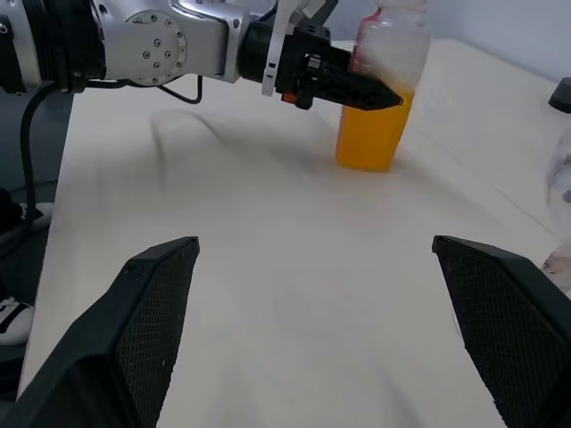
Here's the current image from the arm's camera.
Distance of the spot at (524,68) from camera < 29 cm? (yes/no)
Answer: no
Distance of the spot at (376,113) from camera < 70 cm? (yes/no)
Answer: yes
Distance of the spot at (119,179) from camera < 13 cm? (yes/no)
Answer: no
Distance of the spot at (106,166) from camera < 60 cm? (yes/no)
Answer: yes
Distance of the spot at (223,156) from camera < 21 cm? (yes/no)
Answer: no
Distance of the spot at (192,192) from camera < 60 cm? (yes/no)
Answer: yes
